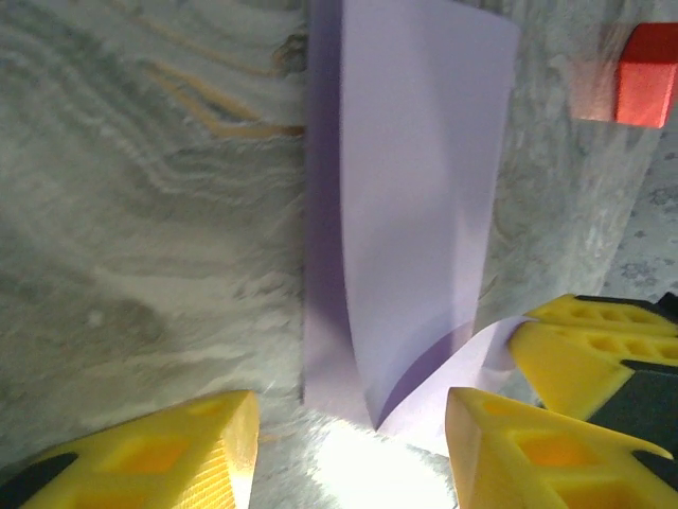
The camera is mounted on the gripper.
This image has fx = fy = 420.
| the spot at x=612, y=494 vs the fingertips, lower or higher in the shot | Lower. |
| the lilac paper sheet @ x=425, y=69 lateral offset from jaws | Right 0.019 meters. |
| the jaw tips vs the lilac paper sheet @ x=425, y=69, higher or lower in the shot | Lower. |
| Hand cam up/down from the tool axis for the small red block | Up. |
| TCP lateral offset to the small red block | Right 0.176 meters. |
